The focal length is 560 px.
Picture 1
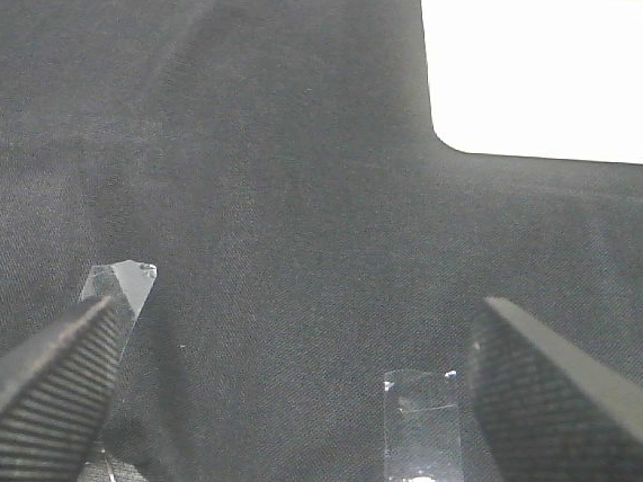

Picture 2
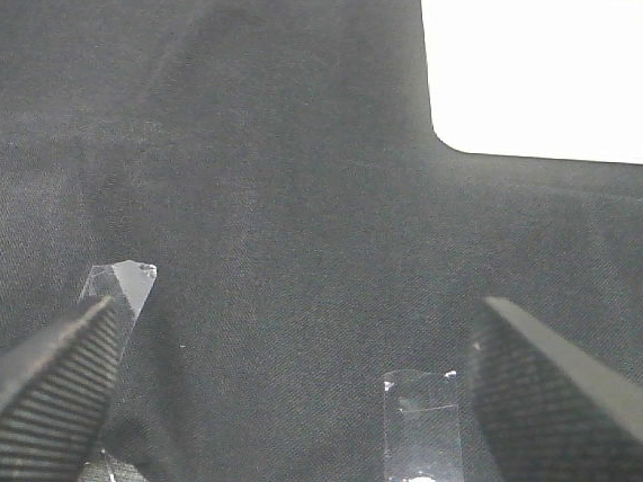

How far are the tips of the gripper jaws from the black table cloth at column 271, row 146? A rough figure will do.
approx. 385 mm
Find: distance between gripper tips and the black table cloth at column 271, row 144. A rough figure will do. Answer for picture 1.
approx. 387 mm
